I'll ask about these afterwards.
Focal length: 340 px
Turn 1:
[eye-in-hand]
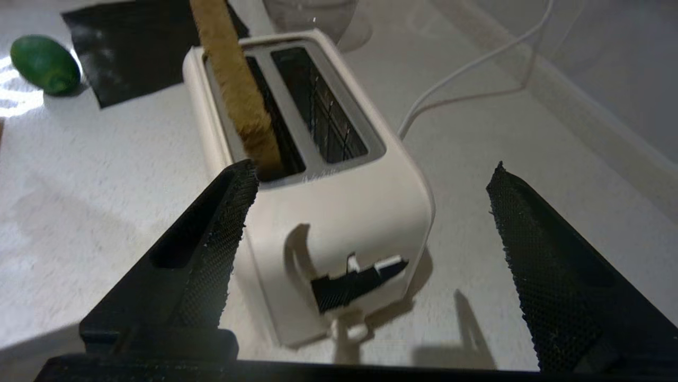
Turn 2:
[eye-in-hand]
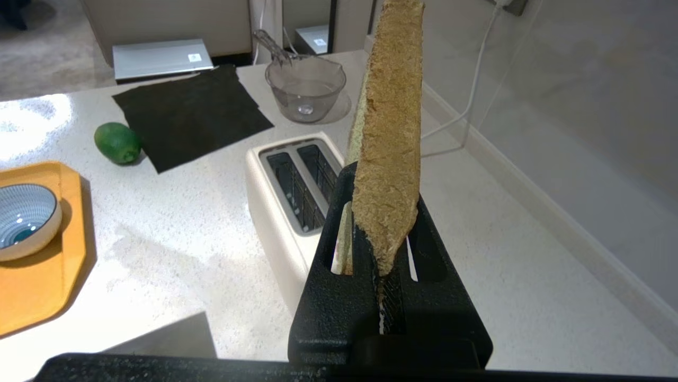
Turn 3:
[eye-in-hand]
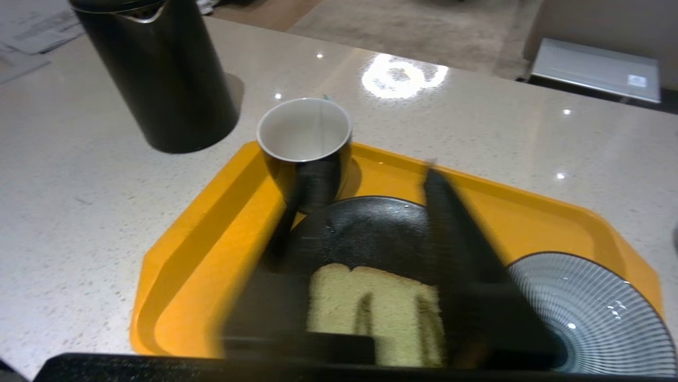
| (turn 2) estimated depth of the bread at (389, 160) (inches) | 3.6 |
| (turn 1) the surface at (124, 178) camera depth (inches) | 15.2 |
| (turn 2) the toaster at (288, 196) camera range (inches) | 15.9 |
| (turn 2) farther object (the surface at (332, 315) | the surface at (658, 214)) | surface at (658, 214) |
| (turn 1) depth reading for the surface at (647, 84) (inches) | 16.1 |
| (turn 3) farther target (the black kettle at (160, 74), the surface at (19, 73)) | surface at (19, 73) |
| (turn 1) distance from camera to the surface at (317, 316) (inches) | 9.3 |
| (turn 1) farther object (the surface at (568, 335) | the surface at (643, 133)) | surface at (643, 133) |
